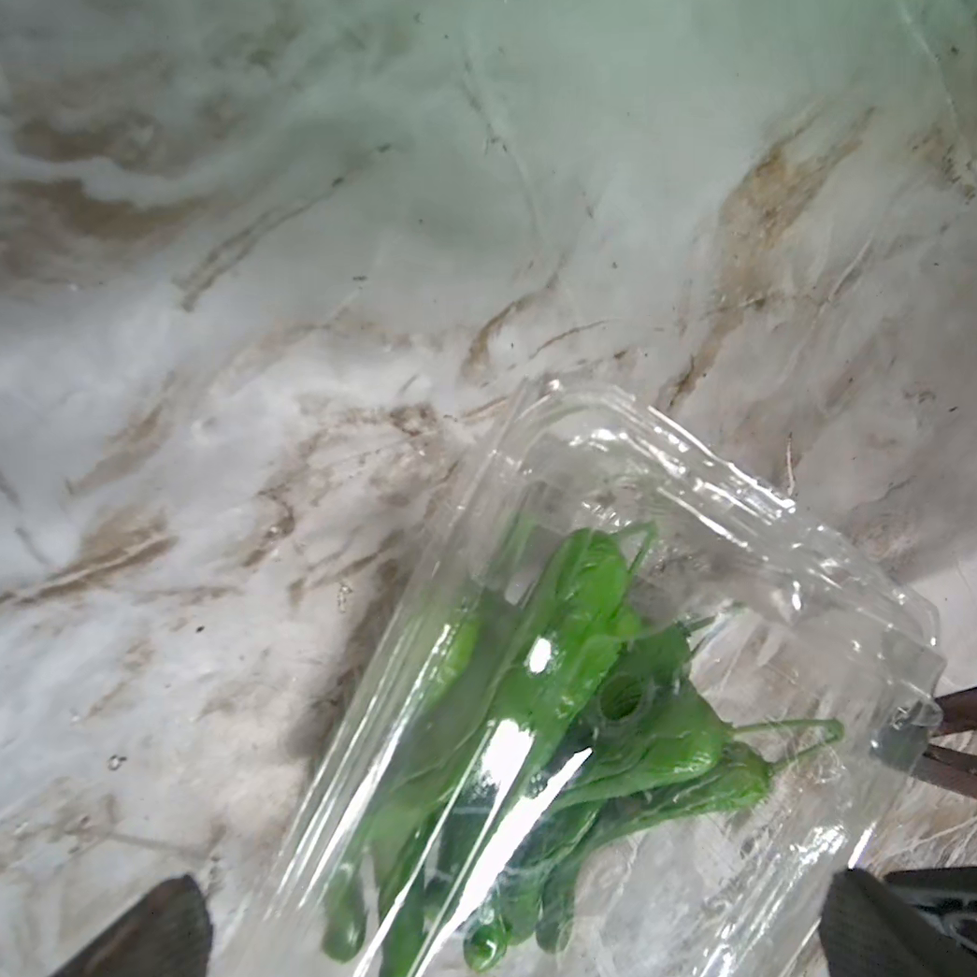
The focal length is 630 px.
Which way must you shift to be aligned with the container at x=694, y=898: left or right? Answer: Looks like right.
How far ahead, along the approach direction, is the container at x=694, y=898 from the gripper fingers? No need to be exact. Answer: 10 centimetres.
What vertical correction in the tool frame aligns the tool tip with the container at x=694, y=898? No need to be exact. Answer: It's 14 centimetres down.
